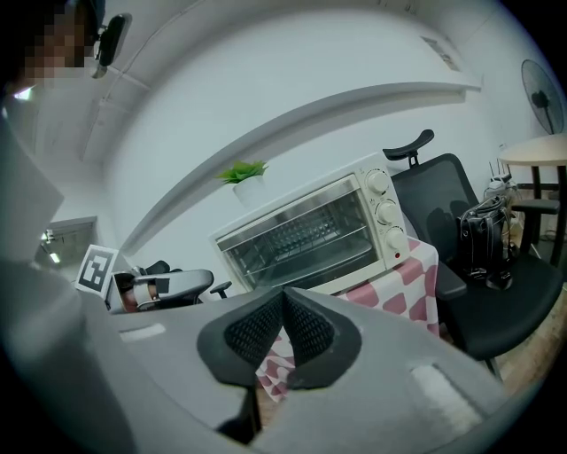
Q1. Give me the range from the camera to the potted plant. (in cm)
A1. Roughly 37.0 cm.

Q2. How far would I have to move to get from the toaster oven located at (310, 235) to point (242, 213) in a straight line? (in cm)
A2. Roughly 61.8 cm.

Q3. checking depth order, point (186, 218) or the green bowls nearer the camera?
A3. Green bowls not visible.

